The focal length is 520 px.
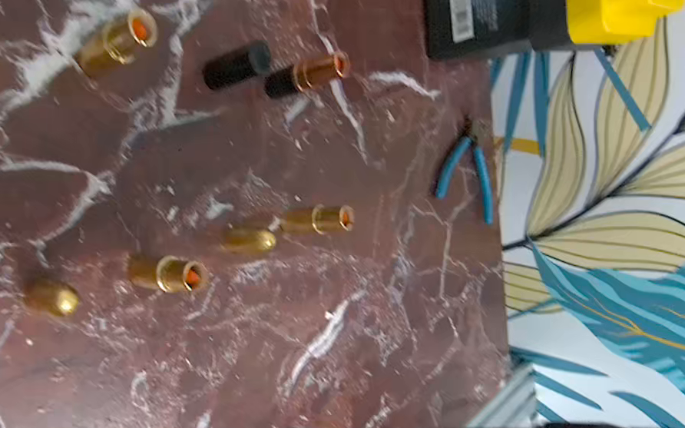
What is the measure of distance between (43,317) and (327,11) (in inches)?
13.07

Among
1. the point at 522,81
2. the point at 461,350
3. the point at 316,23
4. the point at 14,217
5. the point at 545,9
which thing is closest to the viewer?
the point at 14,217

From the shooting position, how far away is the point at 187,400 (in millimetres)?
329

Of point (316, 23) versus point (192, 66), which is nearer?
point (192, 66)

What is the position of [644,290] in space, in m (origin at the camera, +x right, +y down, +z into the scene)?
(0.344, 0.091, 0.713)

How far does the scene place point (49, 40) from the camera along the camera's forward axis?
0.266 metres

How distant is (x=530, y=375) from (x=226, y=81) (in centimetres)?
63.7

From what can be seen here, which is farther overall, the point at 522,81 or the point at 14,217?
the point at 522,81

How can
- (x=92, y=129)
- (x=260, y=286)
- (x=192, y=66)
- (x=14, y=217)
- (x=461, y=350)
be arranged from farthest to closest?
(x=461, y=350), (x=260, y=286), (x=192, y=66), (x=92, y=129), (x=14, y=217)

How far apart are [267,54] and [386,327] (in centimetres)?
28.7

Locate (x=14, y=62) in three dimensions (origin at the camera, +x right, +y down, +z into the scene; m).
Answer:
(-0.174, -0.077, 0.250)

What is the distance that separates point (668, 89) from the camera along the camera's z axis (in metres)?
0.671

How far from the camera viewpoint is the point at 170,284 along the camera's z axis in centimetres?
27.5

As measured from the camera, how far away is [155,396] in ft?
1.014

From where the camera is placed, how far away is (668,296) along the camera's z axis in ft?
2.299

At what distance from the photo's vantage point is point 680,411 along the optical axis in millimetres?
715

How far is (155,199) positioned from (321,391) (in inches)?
8.72

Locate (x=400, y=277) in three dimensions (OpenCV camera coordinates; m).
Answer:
(0.052, 0.061, 0.545)

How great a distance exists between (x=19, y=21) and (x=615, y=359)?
758 mm

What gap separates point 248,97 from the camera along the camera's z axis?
0.387 meters

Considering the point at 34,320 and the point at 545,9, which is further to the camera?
the point at 545,9

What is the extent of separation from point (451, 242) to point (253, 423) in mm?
335

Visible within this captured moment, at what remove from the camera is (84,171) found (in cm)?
27.8
